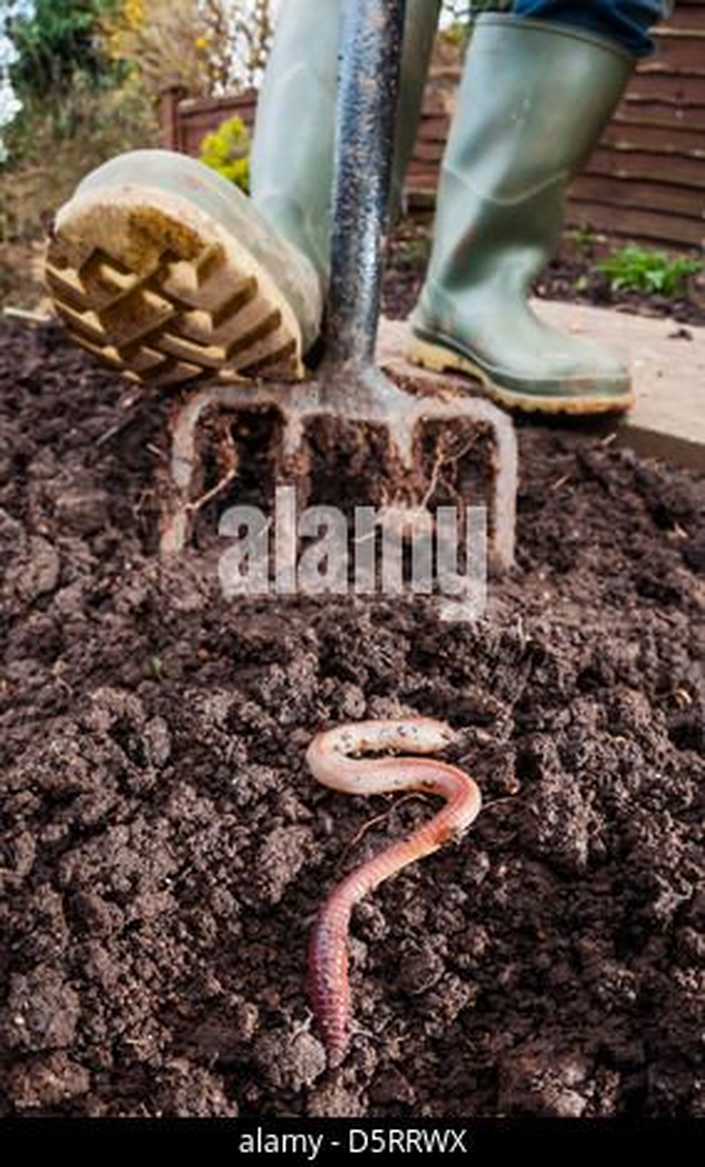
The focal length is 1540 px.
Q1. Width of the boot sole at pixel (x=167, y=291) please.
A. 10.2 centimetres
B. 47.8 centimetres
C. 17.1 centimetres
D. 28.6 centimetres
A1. A. 10.2 centimetres

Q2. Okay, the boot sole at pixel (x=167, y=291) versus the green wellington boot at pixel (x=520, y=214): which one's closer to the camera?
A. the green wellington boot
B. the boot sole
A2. B. the boot sole

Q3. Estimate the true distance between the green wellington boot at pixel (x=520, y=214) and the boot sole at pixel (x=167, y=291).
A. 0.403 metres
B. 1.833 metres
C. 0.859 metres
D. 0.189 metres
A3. A. 0.403 metres

